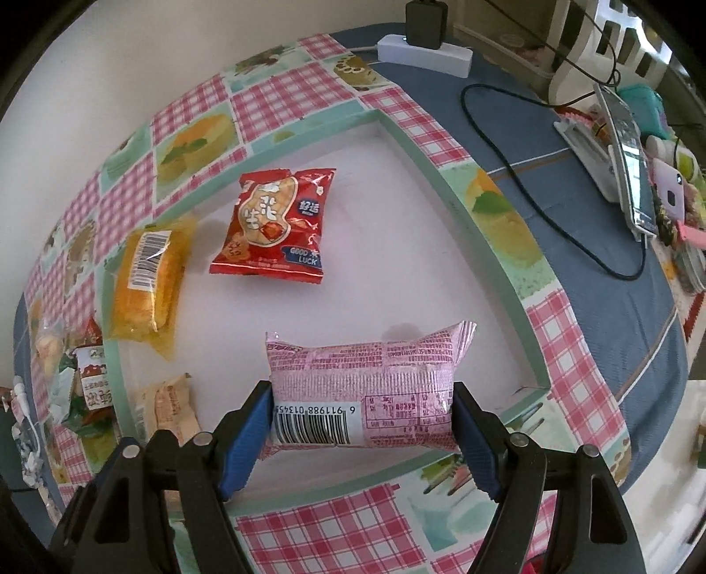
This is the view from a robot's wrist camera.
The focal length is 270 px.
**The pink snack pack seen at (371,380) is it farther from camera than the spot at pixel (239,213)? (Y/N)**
N

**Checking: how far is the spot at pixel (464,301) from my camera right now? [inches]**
6.2 inches

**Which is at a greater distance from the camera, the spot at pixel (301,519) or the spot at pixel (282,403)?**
the spot at pixel (301,519)

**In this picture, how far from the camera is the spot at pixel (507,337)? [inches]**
5.8 inches

